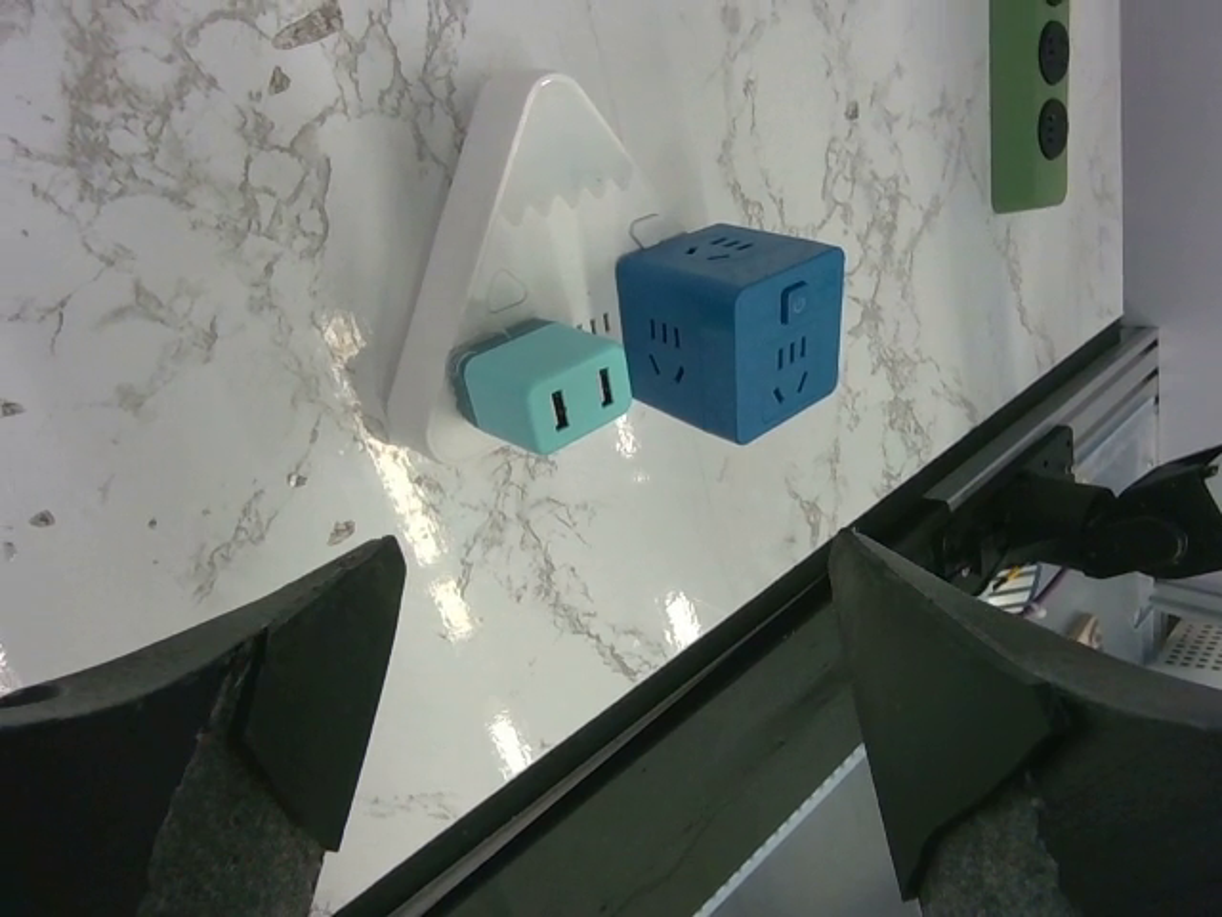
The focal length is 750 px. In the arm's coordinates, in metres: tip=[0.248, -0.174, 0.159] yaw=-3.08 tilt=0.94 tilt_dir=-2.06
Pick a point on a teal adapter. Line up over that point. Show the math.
Teal adapter: pixel (547, 388)
Where the gripper would land: (374, 473)
Error right in the image: about 0.026 m
Error up in the image: about 0.031 m
Image right, in the arm's axes = (cos(yaw), sin(yaw)) = (cos(-3.08), sin(-3.08)) = (-0.998, -0.062)
Image up, in the arm's axes = (-sin(yaw), cos(yaw)) = (0.062, -0.998)
Move = error right * image right + error up * image up = 0.026 * (-0.998, -0.062) + 0.031 * (0.062, -0.998) = (-0.024, -0.033) m
Goal = tip + move = (0.248, -0.174) + (-0.024, -0.033) = (0.224, -0.207) m
Length of the move = sqrt((-0.024)^2 + (-0.033)^2) = 0.041 m
Lined up already (within 0.02 m)? 0.041 >= 0.02, so no
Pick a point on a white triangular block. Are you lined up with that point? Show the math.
White triangular block: pixel (501, 230)
Where the gripper would land: (374, 473)
Error right in the image: about 0.030 m
Error up in the image: about 0.081 m
Image right, in the arm's axes = (cos(yaw), sin(yaw)) = (cos(-3.08), sin(-3.08)) = (-0.998, -0.062)
Image up, in the arm's axes = (-sin(yaw), cos(yaw)) = (0.062, -0.998)
Move = error right * image right + error up * image up = 0.030 * (-0.998, -0.062) + 0.081 * (0.062, -0.998) = (-0.025, -0.083) m
Goal = tip + move = (0.248, -0.174) + (-0.025, -0.083) = (0.223, -0.257) m
Length of the move = sqrt((-0.025)^2 + (-0.083)^2) = 0.087 m
Lined up (within 0.02 m)? 0.087 >= 0.02, so no
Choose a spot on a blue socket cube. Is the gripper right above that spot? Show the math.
Blue socket cube: pixel (736, 335)
Where the gripper would land: (374, 473)
Error right in the image: about 0.090 m
Error up in the image: about 0.048 m
Image right, in the arm's axes = (cos(yaw), sin(yaw)) = (cos(-3.08), sin(-3.08)) = (-0.998, -0.062)
Image up, in the arm's axes = (-sin(yaw), cos(yaw)) = (0.062, -0.998)
Move = error right * image right + error up * image up = 0.090 * (-0.998, -0.062) + 0.048 * (0.062, -0.998) = (-0.087, -0.053) m
Goal = tip + move = (0.248, -0.174) + (-0.087, -0.053) = (0.161, -0.227) m
Length of the move = sqrt((-0.087)^2 + (-0.053)^2) = 0.102 m
Lined up (within 0.02 m)? 0.102 >= 0.02, so no
